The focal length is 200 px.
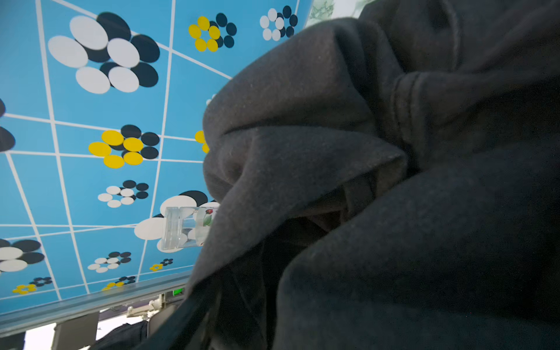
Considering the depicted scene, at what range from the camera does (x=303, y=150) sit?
0.073 metres

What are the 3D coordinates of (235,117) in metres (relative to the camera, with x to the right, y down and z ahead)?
(-0.028, -0.024, 0.096)

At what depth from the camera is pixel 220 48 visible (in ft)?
1.198

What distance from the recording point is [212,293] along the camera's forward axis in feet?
0.255

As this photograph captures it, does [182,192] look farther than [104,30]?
Yes

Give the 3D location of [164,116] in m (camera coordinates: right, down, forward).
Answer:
(-0.256, -0.098, 0.386)

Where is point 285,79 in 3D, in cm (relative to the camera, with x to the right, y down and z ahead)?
(-0.3, -3.7, 8.5)

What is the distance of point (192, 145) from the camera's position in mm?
448

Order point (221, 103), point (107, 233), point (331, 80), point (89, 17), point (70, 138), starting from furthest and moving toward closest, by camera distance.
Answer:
point (107, 233), point (70, 138), point (89, 17), point (221, 103), point (331, 80)

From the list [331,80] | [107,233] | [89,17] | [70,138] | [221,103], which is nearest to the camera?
[331,80]

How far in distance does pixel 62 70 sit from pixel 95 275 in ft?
1.634

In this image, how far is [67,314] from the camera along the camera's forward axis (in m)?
0.500

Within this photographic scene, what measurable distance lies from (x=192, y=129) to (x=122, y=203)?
0.231 meters

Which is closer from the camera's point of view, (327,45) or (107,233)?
(327,45)

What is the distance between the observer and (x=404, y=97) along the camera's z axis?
8.0 centimetres

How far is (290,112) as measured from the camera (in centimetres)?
8.7

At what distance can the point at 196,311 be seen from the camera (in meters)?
0.068

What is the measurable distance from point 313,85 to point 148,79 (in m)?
0.386

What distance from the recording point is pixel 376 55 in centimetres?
9.0

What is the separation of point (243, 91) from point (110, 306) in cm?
76.9

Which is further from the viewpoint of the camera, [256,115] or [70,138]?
[70,138]

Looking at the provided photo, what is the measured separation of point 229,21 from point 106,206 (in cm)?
45.2

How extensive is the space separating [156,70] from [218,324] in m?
0.395
